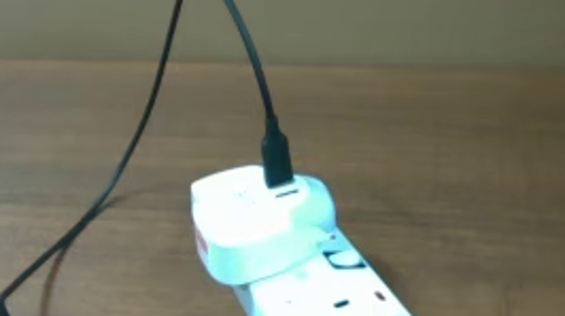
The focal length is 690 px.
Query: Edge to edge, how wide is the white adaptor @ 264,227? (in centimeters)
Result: 6.8
